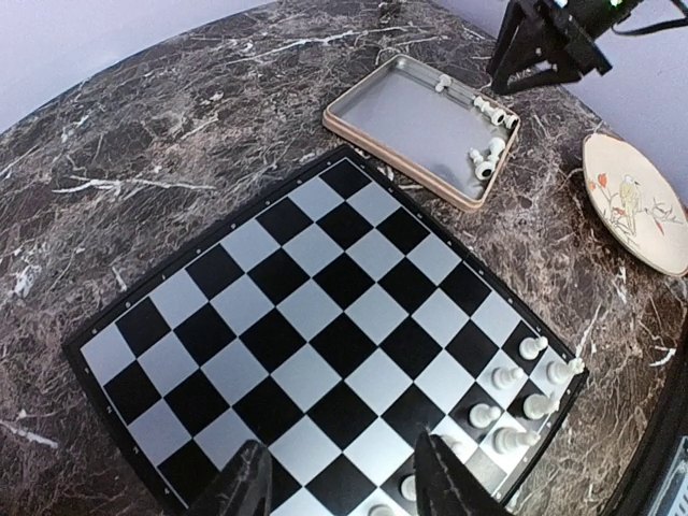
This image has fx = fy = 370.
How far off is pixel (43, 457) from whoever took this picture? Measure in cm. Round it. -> 18 centimeters
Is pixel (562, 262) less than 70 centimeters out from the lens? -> Yes
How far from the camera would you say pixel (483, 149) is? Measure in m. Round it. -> 0.35 meters
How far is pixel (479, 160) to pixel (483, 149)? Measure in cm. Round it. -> 3 centimeters
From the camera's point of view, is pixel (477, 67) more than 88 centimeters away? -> No
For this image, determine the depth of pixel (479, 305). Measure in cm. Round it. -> 25 centimeters
